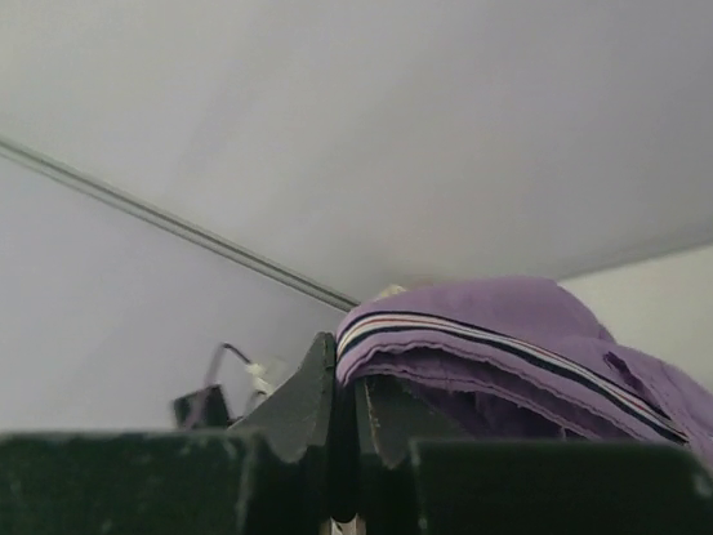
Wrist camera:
Query: Based on this photo, what's the distance between the surface at [645, 246] and the surface at [197, 298]? (Unit: inches) Reply in plain English.
Result: It's about 30.6 in.
Query: Estimate the distance between the camera and the surface at [197, 298]. (Unit: inches) Reply in plain English.
Result: The camera is 39.4 in from the surface at [197, 298].
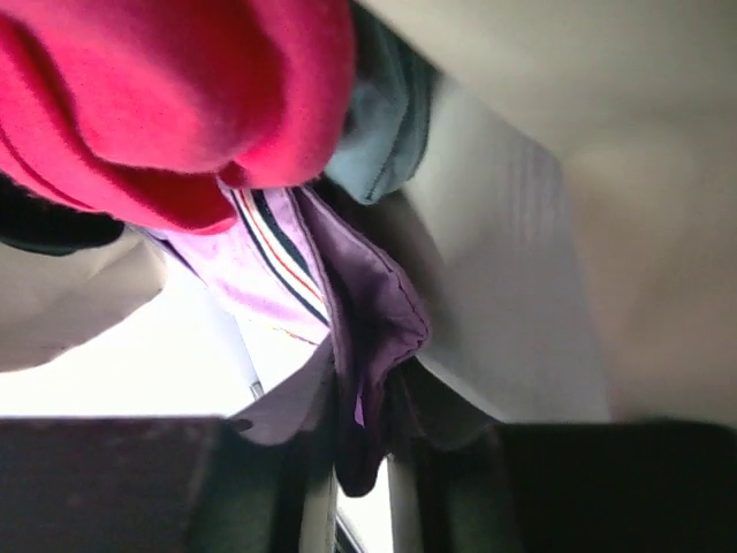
Query: Based on this photo, what's the distance between the surface at [637, 506] and the lavender cloth seen at [369, 312]? (Unit: inches) Reply in plain English.
Result: It's about 3.4 in.
Query: Estimate the distance between the camera and the lavender cloth seen at [369, 312]. (Unit: inches) Reply in plain English.
Result: The camera is 4.5 in from the lavender cloth seen at [369, 312].
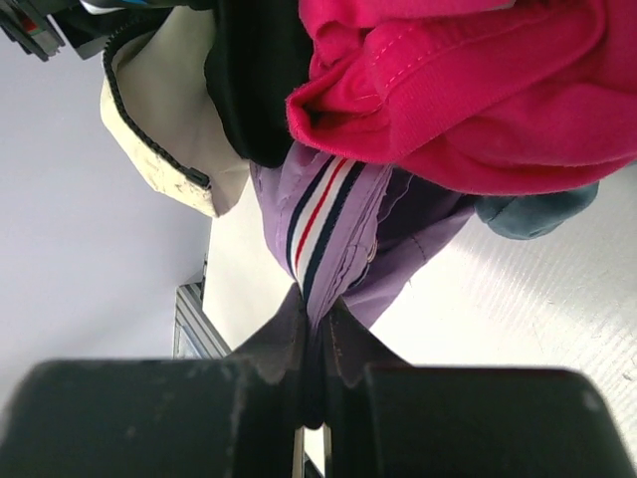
Query: Based on this photo, what's the distance between the surface at [211, 245] and the lavender cloth seen at [348, 234]? (Unit: inches) Reply in plain English.
Result: It's about 17.3 in.
Query: Estimate the distance between the camera and the surface at [186, 352]. (Unit: inches) Reply in plain English.
Result: The camera is 25.9 in from the surface at [186, 352].
